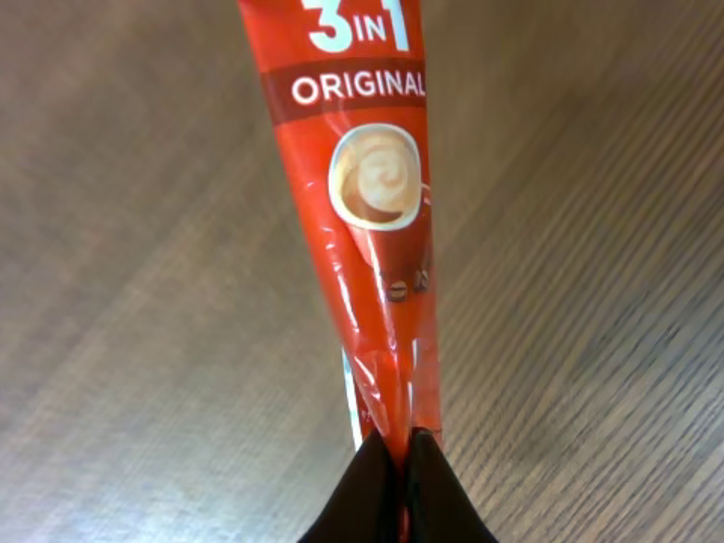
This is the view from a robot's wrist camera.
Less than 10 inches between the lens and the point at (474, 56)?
Yes.
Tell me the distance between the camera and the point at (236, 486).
6.2 inches.
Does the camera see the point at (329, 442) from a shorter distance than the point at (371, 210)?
No.
